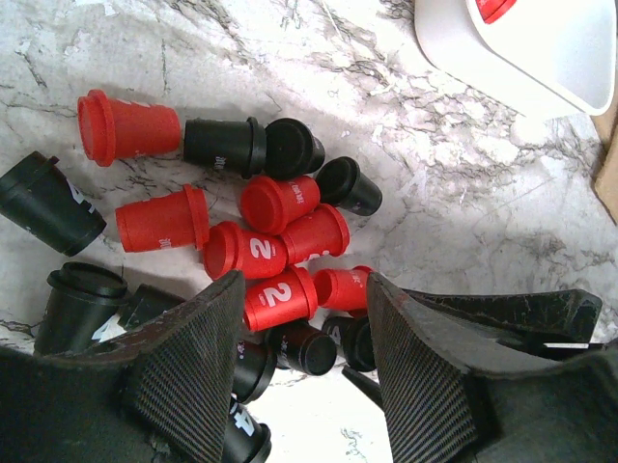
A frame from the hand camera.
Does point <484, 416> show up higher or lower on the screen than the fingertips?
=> Point <484, 416> is lower in the picture.
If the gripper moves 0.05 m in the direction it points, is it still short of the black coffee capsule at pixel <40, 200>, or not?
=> No.
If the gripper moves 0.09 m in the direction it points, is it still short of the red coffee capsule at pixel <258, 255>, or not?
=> No.
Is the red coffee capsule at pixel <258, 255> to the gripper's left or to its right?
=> It's left for the red coffee capsule at pixel <258, 255>.
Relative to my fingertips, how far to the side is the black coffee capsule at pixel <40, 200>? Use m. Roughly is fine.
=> Around 0.11 m left.
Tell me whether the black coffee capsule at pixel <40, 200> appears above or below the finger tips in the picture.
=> The black coffee capsule at pixel <40, 200> appears above the finger tips in the picture.
